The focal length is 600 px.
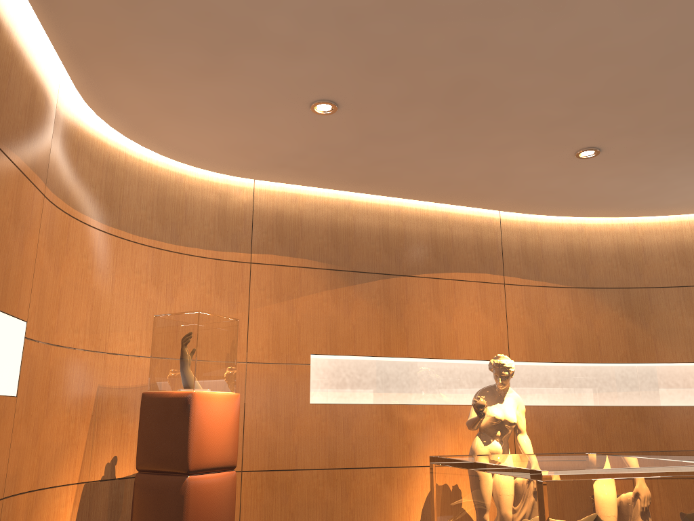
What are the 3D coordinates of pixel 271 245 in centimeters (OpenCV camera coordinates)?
(-65, -13, 517)

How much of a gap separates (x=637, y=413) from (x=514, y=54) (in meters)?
3.97

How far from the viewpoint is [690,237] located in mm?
6055

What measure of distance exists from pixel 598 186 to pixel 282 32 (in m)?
3.36

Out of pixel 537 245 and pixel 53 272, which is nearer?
pixel 53 272

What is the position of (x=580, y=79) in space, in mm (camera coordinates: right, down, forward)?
(1401, -1088, 3607)

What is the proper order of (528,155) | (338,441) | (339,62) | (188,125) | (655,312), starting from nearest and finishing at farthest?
(339,62) < (188,125) < (528,155) < (338,441) < (655,312)

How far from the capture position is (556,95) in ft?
12.5

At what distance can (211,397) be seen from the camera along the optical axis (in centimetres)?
378

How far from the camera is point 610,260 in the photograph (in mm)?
6108

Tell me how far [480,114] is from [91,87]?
8.21ft

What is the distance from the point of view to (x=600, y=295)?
6.02m

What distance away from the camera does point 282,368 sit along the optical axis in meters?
4.95

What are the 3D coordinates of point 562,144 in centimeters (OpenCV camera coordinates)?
(160, -86, 447)

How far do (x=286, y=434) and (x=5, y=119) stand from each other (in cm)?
306

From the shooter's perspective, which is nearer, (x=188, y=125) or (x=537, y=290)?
(x=188, y=125)

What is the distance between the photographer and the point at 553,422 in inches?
222

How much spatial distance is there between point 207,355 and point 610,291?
13.7 feet

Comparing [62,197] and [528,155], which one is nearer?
[62,197]

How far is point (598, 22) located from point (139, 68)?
2541mm

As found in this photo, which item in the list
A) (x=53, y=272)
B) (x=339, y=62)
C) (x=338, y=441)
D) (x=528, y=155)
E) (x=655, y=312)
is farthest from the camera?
(x=655, y=312)

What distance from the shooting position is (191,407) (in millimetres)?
3643

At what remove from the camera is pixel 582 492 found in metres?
1.48
